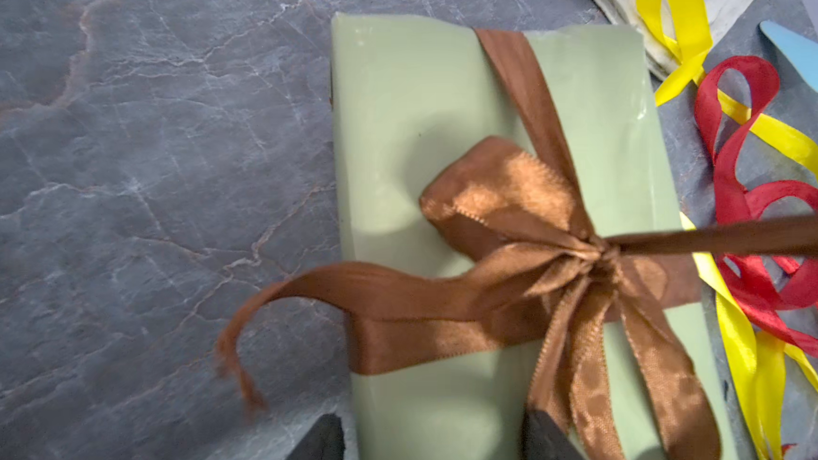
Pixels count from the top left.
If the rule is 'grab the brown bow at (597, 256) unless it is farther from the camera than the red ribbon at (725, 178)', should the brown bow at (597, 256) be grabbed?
yes

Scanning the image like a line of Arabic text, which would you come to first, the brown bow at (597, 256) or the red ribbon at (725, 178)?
the red ribbon

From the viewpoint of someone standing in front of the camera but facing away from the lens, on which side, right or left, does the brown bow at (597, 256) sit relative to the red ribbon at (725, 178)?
left

